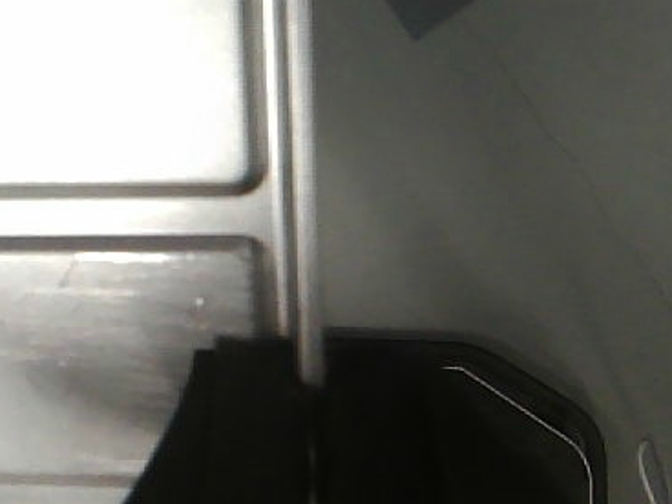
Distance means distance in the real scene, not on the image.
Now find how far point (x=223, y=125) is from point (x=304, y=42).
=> 16 mm.
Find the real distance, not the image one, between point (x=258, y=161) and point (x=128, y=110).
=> 19 mm.
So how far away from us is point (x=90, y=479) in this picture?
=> 141 mm.
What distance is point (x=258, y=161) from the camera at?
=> 122 mm.
